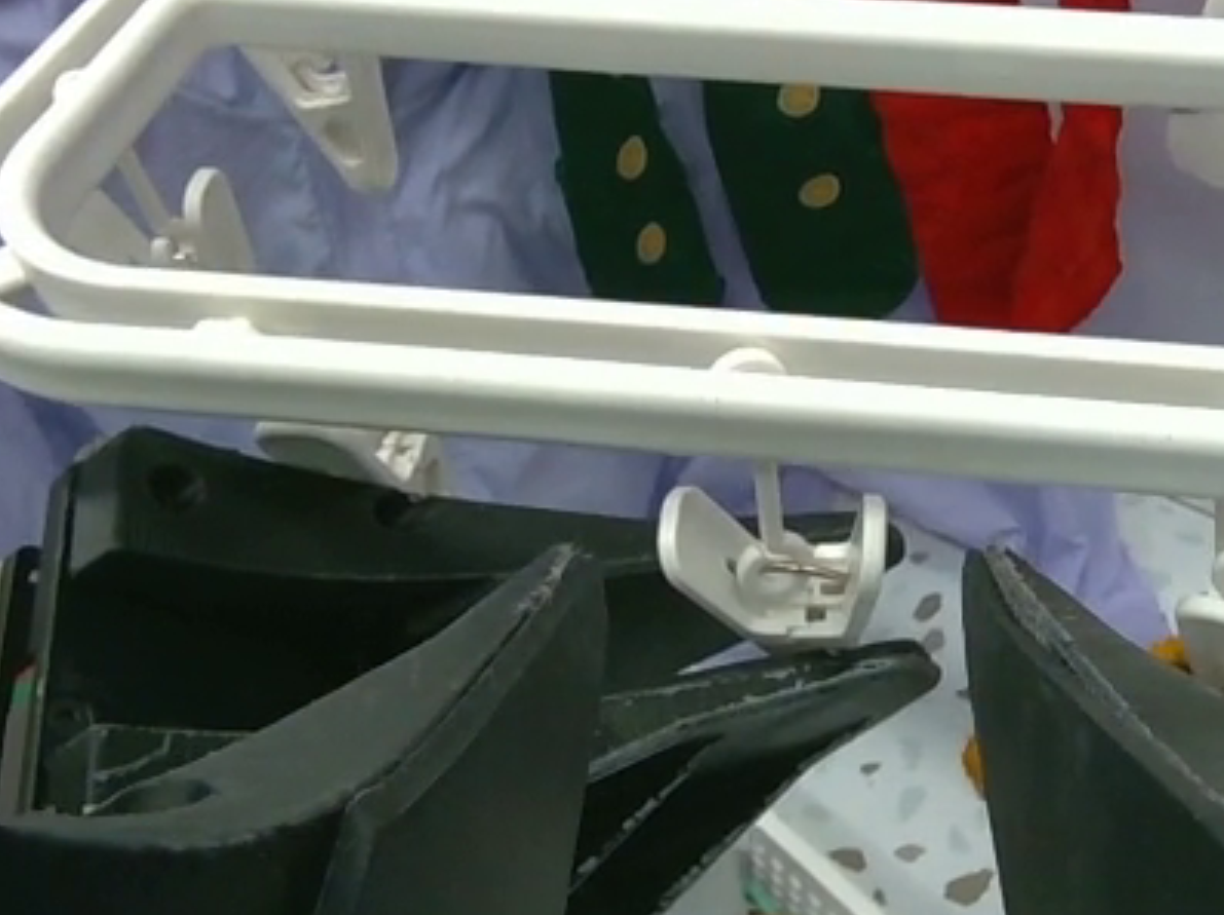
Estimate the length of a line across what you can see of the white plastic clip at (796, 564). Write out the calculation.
Real size ≈ 3.6 cm
Edges: (660, 521), (878, 590)
Size in pixels = √((878 − 660)² + (590 − 521)²) = 229 px
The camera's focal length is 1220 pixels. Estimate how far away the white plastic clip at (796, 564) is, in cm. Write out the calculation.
Distance = focal length × real size / size in pixels = 1220 × 3.6 / 229 = 19.2 cm
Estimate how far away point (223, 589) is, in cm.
17.6
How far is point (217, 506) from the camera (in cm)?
17.6
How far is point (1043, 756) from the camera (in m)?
0.103
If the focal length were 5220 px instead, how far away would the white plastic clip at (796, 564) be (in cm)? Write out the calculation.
Distance = focal length × real size / size in pixels = 5220 × 3.6 / 229 = 82.1 cm
